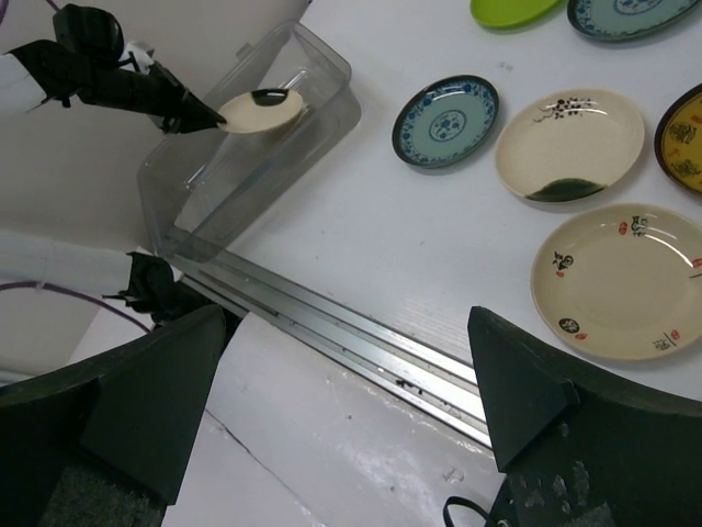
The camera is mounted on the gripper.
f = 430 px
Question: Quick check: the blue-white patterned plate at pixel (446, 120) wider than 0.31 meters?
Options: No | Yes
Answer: No

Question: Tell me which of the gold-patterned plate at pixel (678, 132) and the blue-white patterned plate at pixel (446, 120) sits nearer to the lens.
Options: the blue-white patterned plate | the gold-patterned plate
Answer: the gold-patterned plate

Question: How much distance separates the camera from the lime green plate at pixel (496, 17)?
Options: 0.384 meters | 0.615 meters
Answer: 0.615 meters

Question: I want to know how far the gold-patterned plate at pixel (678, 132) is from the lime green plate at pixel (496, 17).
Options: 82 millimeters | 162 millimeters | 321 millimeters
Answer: 321 millimeters

